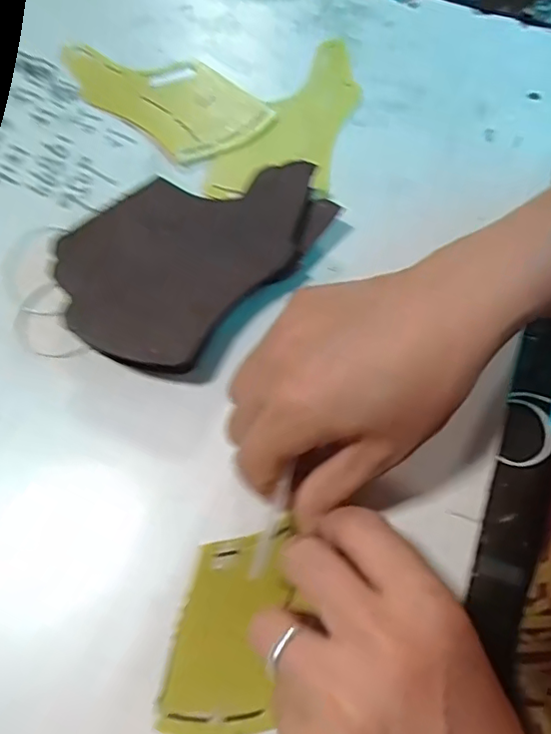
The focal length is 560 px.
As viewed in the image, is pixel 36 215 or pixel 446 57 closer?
pixel 36 215

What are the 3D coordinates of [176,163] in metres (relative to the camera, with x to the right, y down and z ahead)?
(-0.064, -0.132, 0.359)

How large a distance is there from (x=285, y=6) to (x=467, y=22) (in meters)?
0.14

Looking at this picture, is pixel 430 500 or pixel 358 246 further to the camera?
pixel 358 246

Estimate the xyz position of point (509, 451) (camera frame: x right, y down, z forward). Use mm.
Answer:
(125, 45, 298)

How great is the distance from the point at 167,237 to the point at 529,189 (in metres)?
0.23

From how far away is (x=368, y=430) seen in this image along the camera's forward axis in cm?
21.4

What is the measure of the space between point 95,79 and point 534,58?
0.31 meters

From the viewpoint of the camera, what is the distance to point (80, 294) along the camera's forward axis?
29.9cm

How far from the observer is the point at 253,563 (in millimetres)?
247

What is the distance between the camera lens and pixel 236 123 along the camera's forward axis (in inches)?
14.64

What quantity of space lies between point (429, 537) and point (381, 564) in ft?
0.26

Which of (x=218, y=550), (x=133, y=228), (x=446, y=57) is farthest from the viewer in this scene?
(x=446, y=57)

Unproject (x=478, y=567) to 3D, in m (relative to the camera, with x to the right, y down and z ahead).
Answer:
(0.101, 0.100, 0.277)

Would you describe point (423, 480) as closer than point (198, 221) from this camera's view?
Yes

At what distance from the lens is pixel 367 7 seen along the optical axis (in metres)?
0.42

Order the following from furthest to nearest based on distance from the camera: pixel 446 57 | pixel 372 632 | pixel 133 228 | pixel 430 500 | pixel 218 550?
pixel 446 57
pixel 133 228
pixel 430 500
pixel 218 550
pixel 372 632

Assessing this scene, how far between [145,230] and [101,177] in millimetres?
74

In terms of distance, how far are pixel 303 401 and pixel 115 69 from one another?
0.30 m

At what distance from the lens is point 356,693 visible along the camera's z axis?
0.18m

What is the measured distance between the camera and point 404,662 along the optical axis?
183 mm

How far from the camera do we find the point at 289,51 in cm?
40.3

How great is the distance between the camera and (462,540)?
0.28 metres
